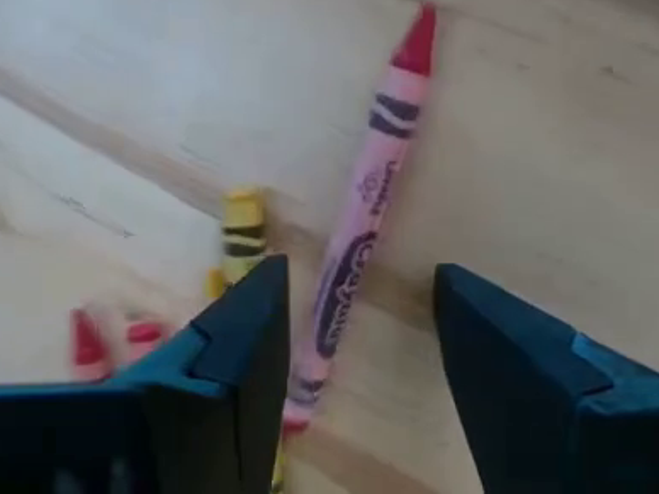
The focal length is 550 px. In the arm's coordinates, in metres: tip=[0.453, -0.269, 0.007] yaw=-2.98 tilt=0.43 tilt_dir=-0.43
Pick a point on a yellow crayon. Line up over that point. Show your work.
Yellow crayon: pixel (243, 204)
Where the gripper would land: (388, 271)
Gap right in the picture ~ -0.031 m
Gap up in the picture ~ 0.014 m
Picture right, in the arm's axes = (cos(yaw), sin(yaw)) = (cos(-2.98), sin(-2.98)) = (-0.987, -0.161)
Picture up, in the arm's axes = (-sin(yaw), cos(yaw)) = (0.161, -0.987)
Move = gap right * picture right + gap up * picture up = -0.031 * (-0.987, -0.161) + 0.014 * (0.161, -0.987) = (0.033, -0.009) m
New position = tip + move = (0.453, -0.269) + (0.033, -0.009) = (0.486, -0.278) m
Length of the move = sqrt(0.033**2 + (-0.009)**2) = 0.034 m
Lined up to begin with (within 0.02 m)? 0.034 >= 0.02, so no
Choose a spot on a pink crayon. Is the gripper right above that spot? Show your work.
Pink crayon: pixel (399, 97)
Where the gripper would land: (388, 271)
Gap right in the picture ~ 0.003 m
Gap up in the picture ~ 0.036 m
Picture right, in the arm's axes = (cos(yaw), sin(yaw)) = (cos(-2.98), sin(-2.98)) = (-0.987, -0.161)
Picture up, in the arm's axes = (-sin(yaw), cos(yaw)) = (0.161, -0.987)
Move = gap right * picture right + gap up * picture up = 0.003 * (-0.987, -0.161) + 0.036 * (0.161, -0.987) = (0.003, -0.036) m
New position = tip + move = (0.453, -0.269) + (0.003, -0.036) = (0.456, -0.305) m
Length of the move = sqrt(0.003**2 + (-0.036)**2) = 0.036 m
Lined up (within 0.02 m)? 0.036 >= 0.02, so no
